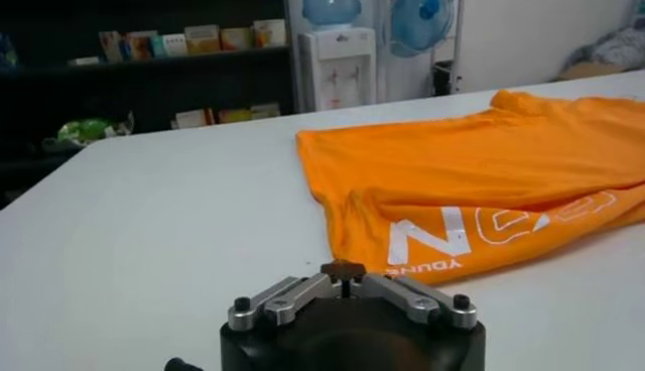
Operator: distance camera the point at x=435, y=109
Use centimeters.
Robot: 57.6 centimeters
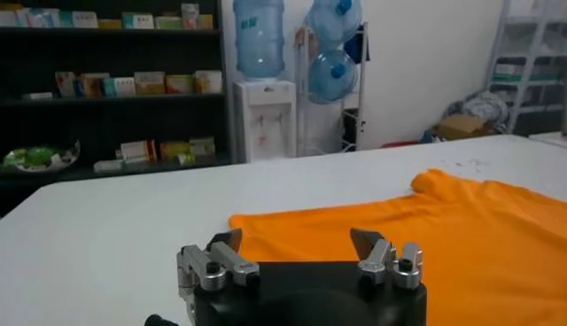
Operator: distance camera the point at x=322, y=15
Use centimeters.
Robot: 144.0 centimeters
